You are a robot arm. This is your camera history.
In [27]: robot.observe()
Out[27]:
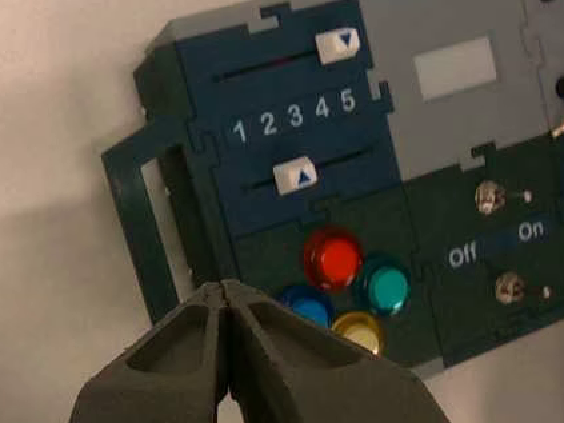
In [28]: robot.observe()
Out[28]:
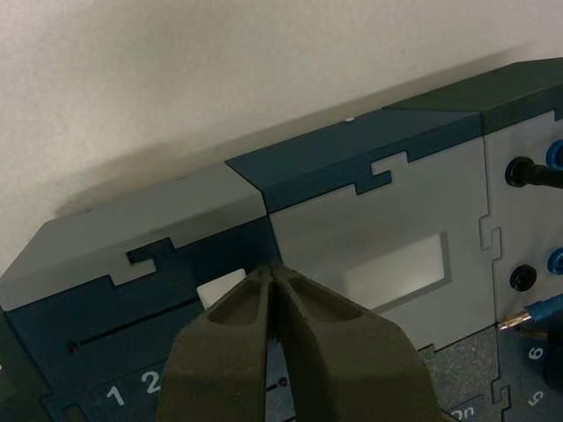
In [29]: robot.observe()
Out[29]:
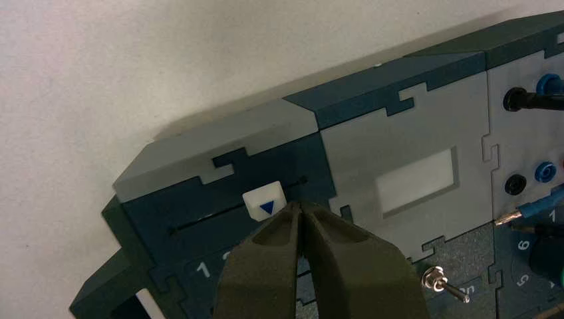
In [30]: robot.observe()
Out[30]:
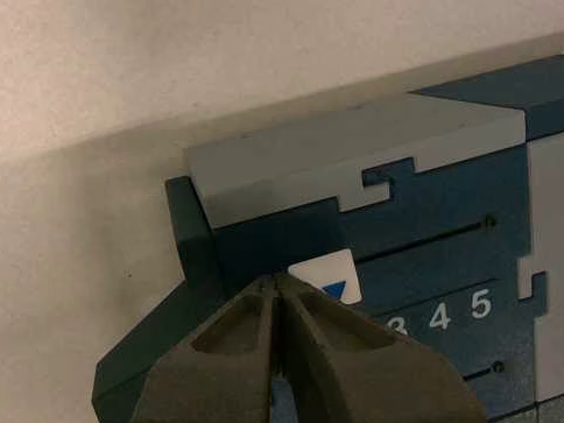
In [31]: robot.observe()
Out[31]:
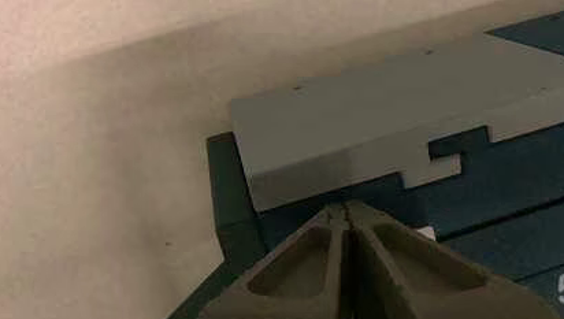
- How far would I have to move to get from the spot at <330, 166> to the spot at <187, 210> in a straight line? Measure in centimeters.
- Approx. 10 centimeters.
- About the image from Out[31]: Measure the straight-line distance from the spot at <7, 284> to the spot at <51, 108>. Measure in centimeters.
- Approx. 7 centimeters.
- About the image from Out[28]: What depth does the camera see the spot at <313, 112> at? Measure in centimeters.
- Approx. 23 centimeters.
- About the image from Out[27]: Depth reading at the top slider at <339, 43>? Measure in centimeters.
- Approx. 29 centimeters.
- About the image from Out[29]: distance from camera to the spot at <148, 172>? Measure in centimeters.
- Approx. 13 centimeters.
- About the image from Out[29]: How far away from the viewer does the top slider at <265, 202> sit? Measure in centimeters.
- Approx. 14 centimeters.
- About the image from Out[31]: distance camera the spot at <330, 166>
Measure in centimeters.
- Approx. 14 centimeters.
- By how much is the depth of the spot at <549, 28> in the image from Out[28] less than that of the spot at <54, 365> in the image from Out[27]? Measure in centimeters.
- 7 centimeters.
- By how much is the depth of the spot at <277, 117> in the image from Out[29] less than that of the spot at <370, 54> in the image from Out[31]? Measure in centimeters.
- 8 centimeters.
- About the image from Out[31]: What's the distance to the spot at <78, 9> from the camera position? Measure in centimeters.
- Approx. 20 centimeters.
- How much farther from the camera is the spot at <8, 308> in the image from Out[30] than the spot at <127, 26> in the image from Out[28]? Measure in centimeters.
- 3 centimeters.
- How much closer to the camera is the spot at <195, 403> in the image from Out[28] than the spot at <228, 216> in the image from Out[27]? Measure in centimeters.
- 22 centimeters.
